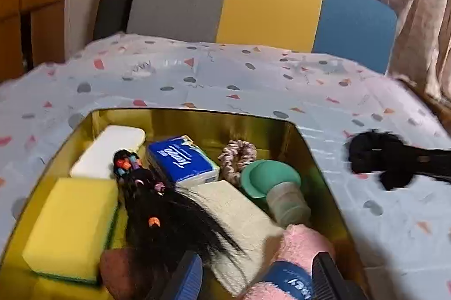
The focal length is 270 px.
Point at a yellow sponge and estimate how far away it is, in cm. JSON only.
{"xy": [71, 226], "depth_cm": 18.6}
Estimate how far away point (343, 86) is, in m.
0.720
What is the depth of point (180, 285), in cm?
8.7
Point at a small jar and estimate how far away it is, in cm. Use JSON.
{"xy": [286, 204], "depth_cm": 26.1}
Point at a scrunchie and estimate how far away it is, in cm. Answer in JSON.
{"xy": [236, 159], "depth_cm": 32.4}
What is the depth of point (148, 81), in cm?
48.9
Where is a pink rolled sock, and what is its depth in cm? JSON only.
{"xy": [280, 295], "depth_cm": 17.2}
